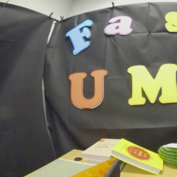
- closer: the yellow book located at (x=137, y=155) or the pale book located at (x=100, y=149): the yellow book
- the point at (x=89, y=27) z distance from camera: 1223 mm
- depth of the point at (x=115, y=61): 1029 mm
